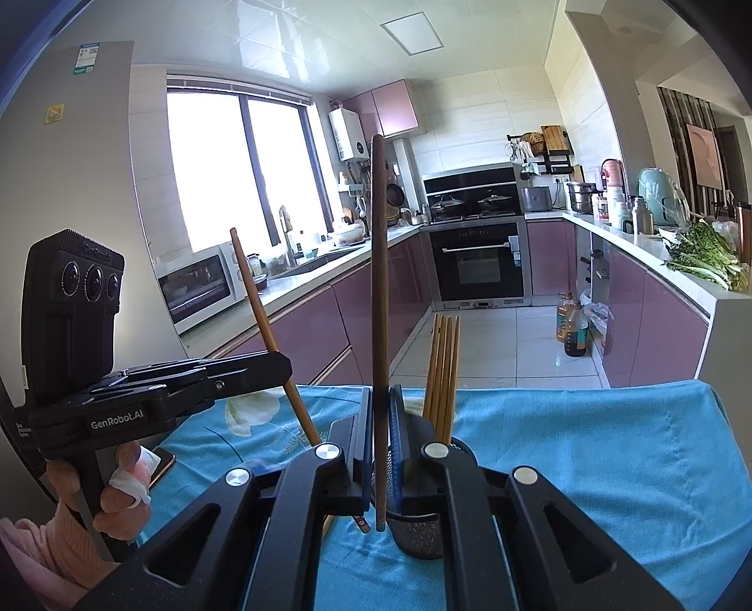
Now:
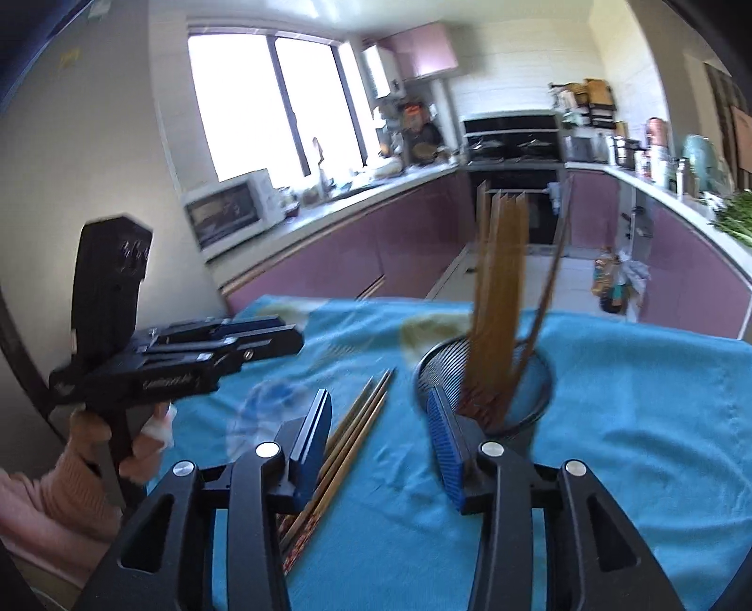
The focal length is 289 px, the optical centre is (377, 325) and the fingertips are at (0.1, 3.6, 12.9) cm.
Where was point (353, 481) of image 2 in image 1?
[327, 549]
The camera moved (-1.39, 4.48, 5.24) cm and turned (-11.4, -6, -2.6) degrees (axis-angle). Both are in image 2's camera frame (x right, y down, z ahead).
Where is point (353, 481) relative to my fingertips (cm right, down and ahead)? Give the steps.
Match in image 1: (327, 549)
Lens distortion: too large to triangulate
Estimated depth ≈ 23.4 cm
Right of the camera ≈ -2.2 cm
Down from the camera ≈ 14.1 cm
Offset = (right, down, depth) - fingertips = (-2.2, 14.1, 23.4) - (0.1, 3.6, 12.9) = (-2.3, 10.5, 10.5) cm
Between the fingers? no
